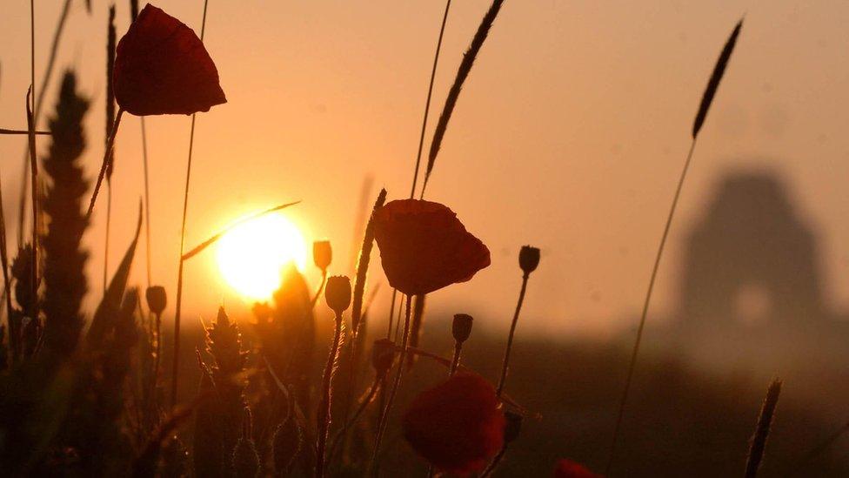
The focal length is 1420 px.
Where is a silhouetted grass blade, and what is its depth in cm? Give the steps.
Location: (114, 292)
Endpoints: (93, 344), (140, 201)
Size in pixels = √((140 - 93)² + (344 - 201)²) = 151 px
Actual size ≈ 7.9 cm
Distance = focal length × actual size / size in pixels = 1420 × 7.9 / 151 = 74.3 cm
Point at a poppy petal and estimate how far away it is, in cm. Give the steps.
Location: (425, 246)
Endpoints: (374, 224), (480, 269)
Size in pixels = √((480 - 374)² + (269 - 224)²) = 115 px
Actual size ≈ 6.0 cm
Distance = focal length × actual size / size in pixels = 1420 × 6.0 / 115 = 74.1 cm
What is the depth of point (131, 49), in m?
0.760
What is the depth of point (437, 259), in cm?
74.6
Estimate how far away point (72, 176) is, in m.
0.913
